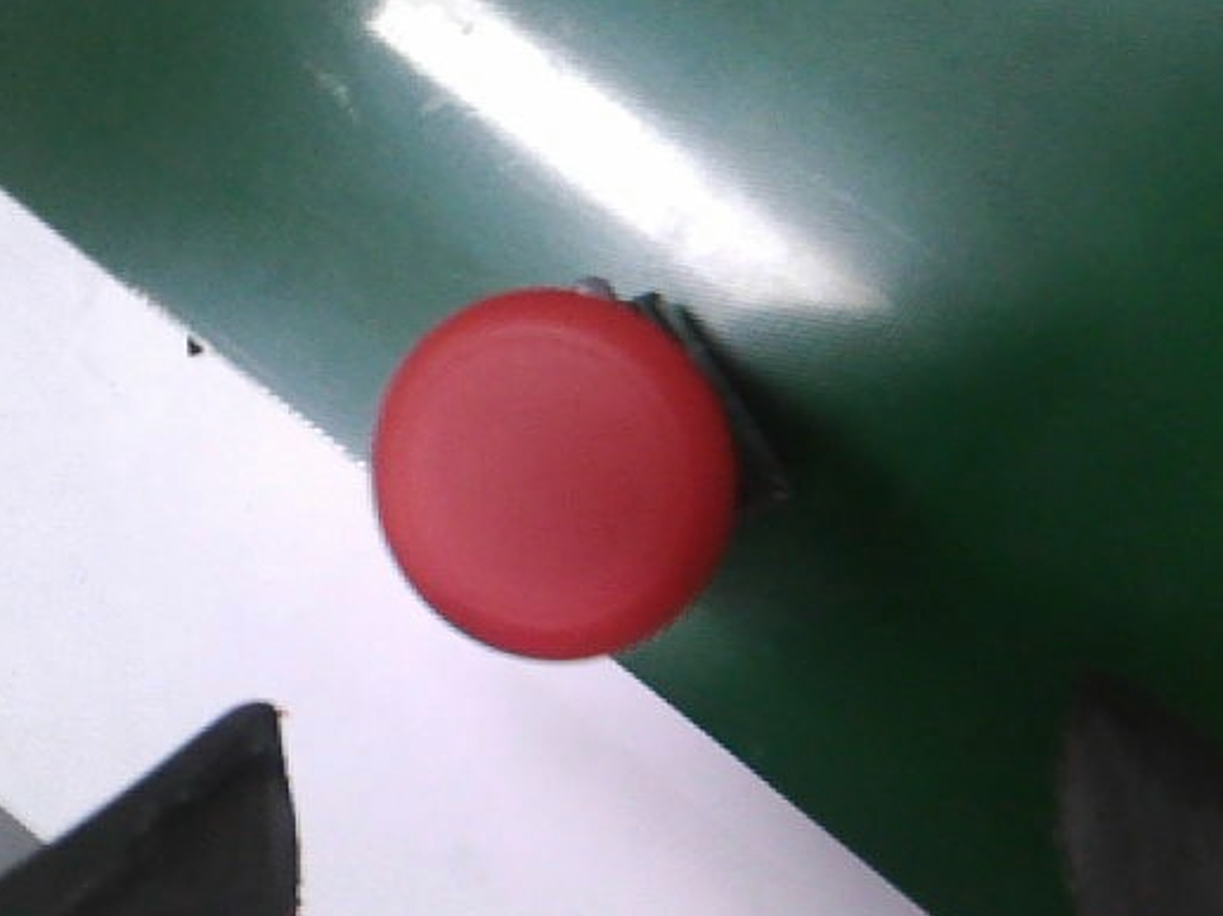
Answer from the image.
Is the red button at (557, 460)'s width bigger than 5cm?
no

